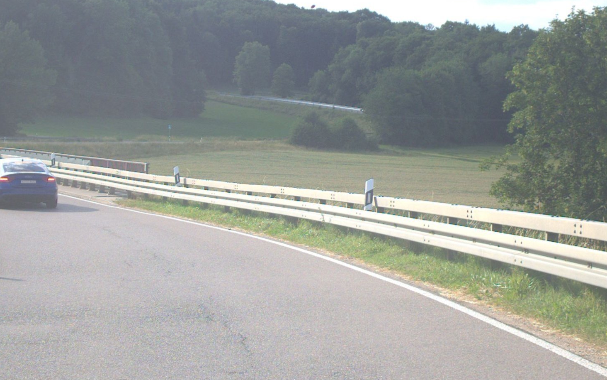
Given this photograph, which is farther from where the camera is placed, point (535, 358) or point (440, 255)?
point (440, 255)

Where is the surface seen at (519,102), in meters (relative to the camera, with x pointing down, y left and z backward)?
(-3.38, -8.43, -55.60)

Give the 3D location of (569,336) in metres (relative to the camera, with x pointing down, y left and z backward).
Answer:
(1.25, -2.30, -12.31)

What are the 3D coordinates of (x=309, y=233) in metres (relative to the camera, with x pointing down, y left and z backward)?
(0.79, -0.11, -26.42)

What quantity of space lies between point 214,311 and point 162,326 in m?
1.36

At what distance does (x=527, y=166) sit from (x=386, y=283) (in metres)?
37.7

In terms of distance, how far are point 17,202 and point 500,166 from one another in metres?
22.9

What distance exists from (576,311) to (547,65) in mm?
42718

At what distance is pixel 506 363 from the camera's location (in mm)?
10680

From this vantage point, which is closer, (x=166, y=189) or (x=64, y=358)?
(x=64, y=358)

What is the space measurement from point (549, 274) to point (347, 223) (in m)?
9.85

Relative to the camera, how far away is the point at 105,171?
47.7 meters

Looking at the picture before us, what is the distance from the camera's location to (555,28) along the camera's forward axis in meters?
55.2

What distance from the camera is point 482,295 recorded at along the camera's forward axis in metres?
15.3

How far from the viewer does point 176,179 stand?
39.9 m

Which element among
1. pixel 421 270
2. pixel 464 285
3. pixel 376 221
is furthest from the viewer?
pixel 376 221

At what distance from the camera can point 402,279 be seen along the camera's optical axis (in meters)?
18.1

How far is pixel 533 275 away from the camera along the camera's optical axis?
48.7ft

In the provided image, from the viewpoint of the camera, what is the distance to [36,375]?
416 inches

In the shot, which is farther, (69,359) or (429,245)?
(429,245)

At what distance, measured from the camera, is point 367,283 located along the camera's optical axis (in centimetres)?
1768

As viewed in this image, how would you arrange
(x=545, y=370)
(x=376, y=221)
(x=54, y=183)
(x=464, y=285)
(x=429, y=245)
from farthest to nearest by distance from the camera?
(x=54, y=183) > (x=376, y=221) > (x=429, y=245) > (x=464, y=285) > (x=545, y=370)

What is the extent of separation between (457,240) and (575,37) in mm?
38106
